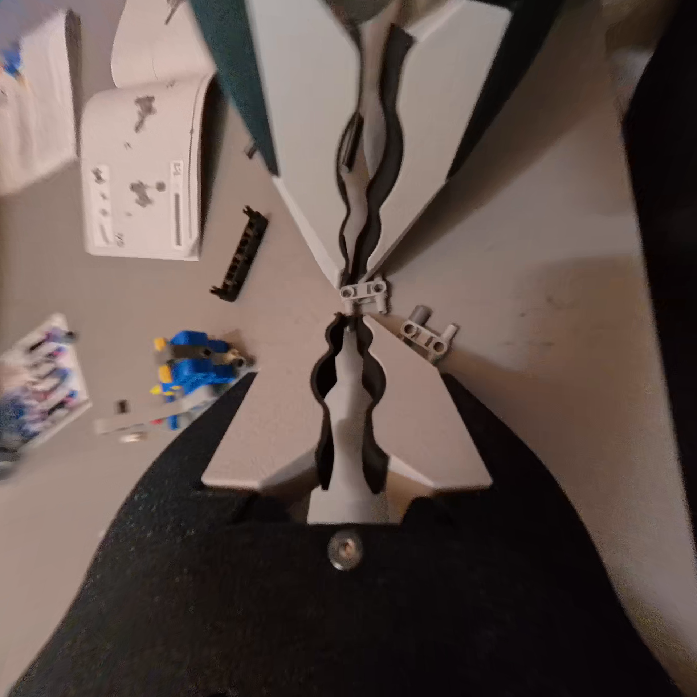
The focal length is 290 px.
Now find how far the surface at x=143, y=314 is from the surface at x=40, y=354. 104 millimetres
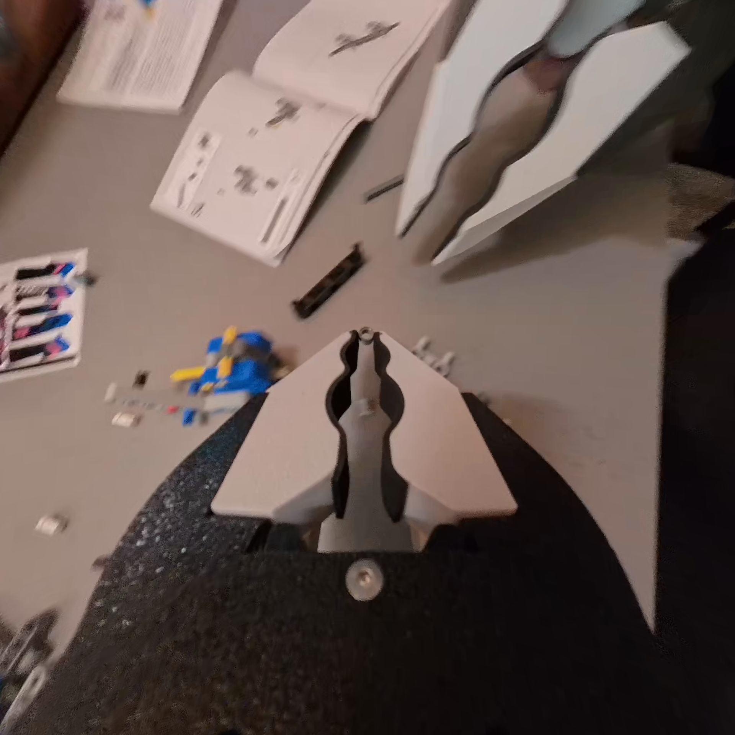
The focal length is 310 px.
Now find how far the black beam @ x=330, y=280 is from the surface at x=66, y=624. 217 millimetres
